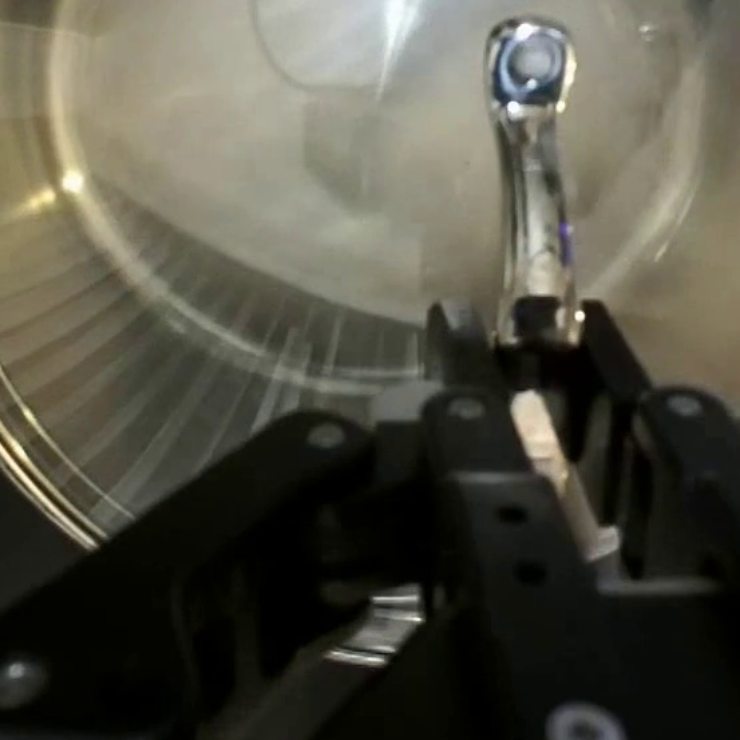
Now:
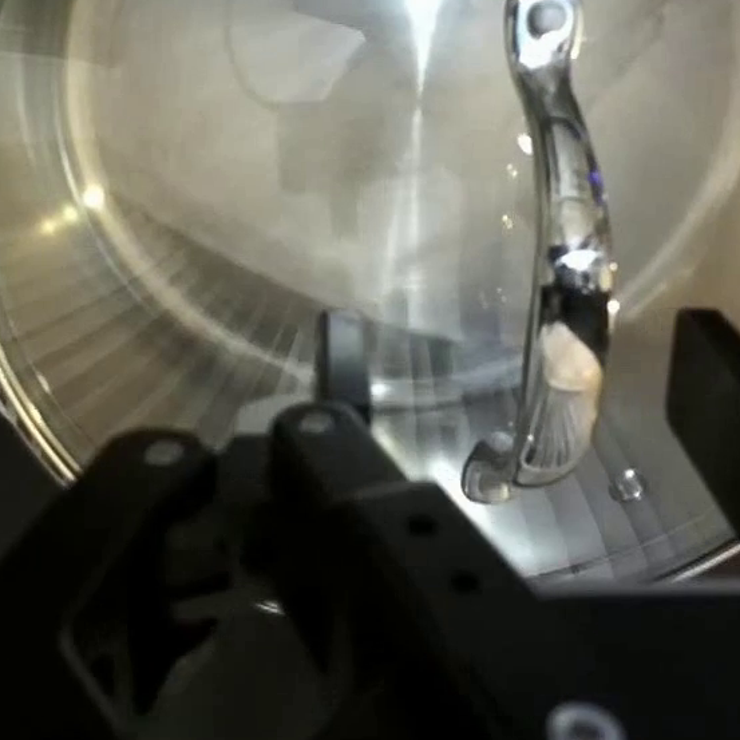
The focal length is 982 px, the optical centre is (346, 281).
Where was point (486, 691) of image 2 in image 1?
on the gripper
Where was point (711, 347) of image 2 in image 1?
on the gripper
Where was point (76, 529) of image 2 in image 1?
on the gripper
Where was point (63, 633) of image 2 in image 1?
on the gripper
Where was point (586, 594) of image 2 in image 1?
on the gripper
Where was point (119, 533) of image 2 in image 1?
on the gripper
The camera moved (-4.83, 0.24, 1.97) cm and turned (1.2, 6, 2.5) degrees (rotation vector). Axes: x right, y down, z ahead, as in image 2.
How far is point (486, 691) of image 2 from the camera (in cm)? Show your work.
Same point in image 1: it moves with the camera, so can't triangulate
Depth by eye ≈ 7.3 cm
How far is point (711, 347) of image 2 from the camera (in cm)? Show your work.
Same point in image 1: it moves with the camera, so can't triangulate
Depth by eye ≈ 15.6 cm
